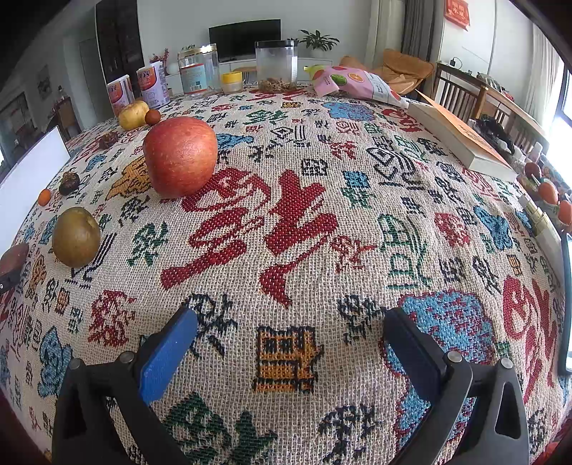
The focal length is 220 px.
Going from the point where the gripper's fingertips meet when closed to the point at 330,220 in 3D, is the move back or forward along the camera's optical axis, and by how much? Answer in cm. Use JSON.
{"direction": "forward", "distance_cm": 2.3}

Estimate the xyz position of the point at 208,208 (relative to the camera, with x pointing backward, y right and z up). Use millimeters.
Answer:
(-160, -62, 29)

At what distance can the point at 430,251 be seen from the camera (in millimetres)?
134

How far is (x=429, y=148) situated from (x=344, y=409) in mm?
304

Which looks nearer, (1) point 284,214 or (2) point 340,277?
(2) point 340,277

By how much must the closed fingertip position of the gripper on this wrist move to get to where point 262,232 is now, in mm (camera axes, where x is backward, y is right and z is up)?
(-17, -19, 45)

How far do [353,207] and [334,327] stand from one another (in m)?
0.091

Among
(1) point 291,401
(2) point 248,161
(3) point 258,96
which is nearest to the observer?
(1) point 291,401

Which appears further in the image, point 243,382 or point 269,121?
point 269,121

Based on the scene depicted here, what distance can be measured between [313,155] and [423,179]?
0.362 feet

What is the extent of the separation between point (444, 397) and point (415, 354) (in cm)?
2.8

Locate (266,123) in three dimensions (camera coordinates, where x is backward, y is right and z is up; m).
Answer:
(-0.254, -0.030, 0.160)

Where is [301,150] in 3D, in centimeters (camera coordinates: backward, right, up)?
(-19.2, 1.1, 8.9)

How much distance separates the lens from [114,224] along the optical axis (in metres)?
0.153

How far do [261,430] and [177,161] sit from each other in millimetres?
163

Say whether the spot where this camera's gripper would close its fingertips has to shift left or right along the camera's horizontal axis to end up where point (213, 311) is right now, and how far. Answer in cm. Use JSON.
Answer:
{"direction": "left", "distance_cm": 4.3}

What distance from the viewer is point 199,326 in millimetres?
108

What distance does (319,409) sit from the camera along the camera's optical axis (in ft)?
0.267

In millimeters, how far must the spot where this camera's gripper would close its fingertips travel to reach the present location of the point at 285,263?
26

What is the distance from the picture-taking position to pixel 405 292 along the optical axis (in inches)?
4.64

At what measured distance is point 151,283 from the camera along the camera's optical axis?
0.121 metres

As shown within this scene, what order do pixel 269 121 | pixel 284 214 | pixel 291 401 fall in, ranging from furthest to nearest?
1. pixel 269 121
2. pixel 284 214
3. pixel 291 401

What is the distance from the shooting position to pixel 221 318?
0.110 m

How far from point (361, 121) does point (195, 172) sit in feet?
0.816

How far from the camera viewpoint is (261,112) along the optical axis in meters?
0.288

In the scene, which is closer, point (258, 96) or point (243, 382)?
point (243, 382)

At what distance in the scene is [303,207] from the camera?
6.28 inches
